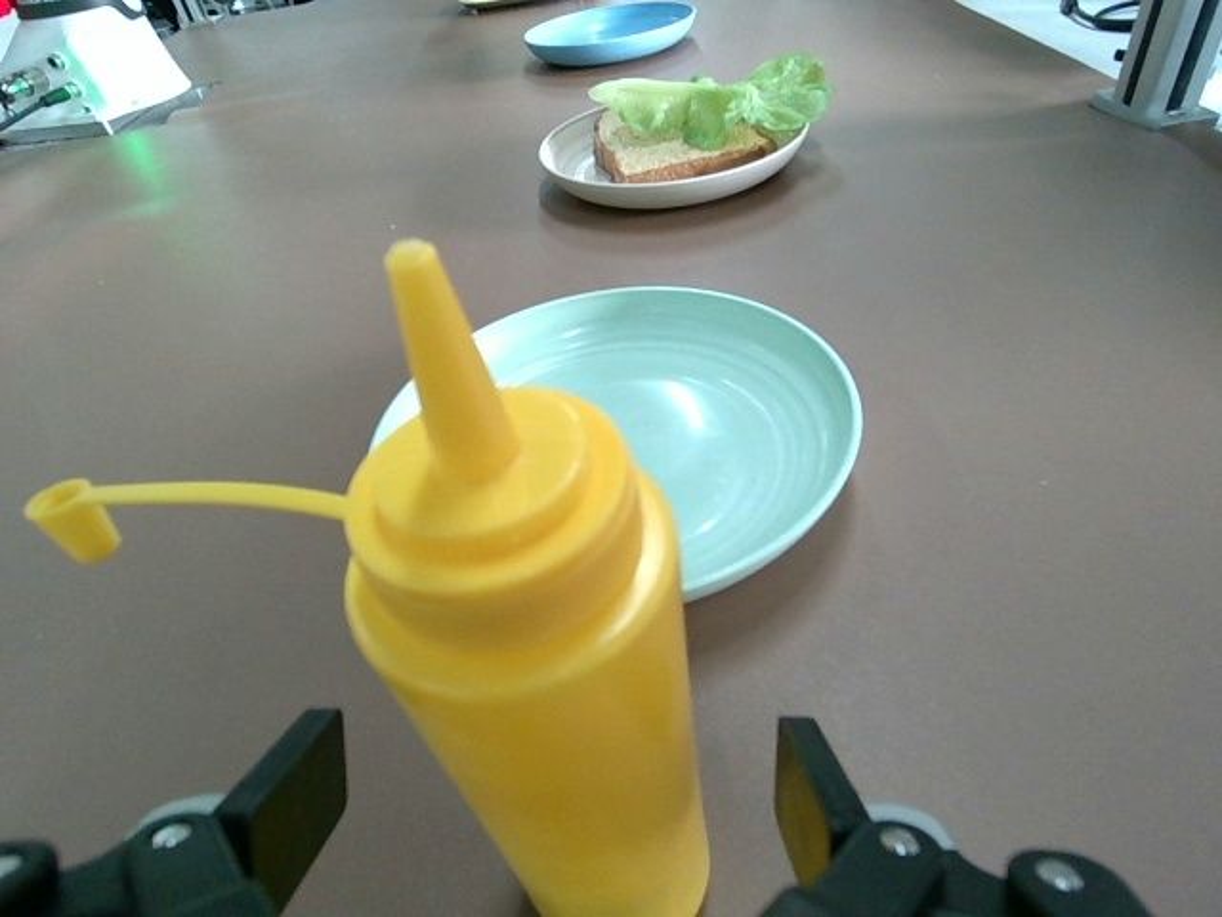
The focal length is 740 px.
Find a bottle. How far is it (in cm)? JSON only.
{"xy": [516, 597], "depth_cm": 8.1}
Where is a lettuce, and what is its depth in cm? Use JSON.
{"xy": [783, 96], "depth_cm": 51.9}
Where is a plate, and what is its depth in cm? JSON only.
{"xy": [732, 402], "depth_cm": 32.7}
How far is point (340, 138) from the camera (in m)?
0.731
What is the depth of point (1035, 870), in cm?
9.6
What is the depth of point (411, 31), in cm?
108.5
